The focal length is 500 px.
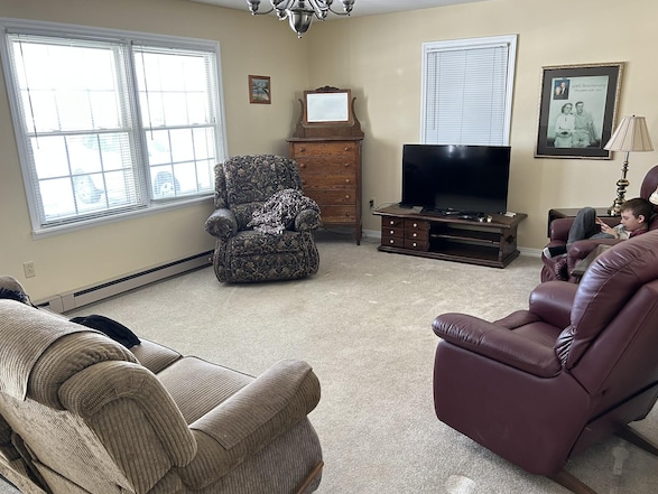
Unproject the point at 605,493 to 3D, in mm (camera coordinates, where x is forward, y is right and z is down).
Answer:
(1926, 1073, 956)

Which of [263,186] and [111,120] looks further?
[263,186]

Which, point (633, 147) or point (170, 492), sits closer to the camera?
point (170, 492)

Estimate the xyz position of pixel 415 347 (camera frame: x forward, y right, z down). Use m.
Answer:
(3.17, 0.55, 0.64)

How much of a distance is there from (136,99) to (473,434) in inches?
147

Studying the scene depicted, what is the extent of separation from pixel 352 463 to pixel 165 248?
10.2 ft

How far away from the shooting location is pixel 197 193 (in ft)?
16.3

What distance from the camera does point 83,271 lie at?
4.02 meters

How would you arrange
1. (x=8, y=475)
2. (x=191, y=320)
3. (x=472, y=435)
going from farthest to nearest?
1. (x=191, y=320)
2. (x=472, y=435)
3. (x=8, y=475)

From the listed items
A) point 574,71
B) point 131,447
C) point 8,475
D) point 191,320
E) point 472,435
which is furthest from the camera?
point 574,71

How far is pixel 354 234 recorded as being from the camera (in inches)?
235

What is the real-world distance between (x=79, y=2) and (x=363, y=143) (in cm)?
312

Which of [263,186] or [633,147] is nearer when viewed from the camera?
[633,147]

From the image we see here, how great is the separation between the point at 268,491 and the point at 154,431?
2.07 feet

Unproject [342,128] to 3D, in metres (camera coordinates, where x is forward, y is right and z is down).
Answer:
(5.61, 0.15, -1.32)

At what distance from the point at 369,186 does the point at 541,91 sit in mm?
2085

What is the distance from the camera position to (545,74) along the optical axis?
463 centimetres

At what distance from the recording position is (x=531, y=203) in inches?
195

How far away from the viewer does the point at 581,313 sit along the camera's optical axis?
165 cm

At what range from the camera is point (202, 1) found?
181 inches

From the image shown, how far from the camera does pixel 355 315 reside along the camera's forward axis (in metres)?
3.70

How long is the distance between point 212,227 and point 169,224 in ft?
2.10

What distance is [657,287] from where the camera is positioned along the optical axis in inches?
58.4
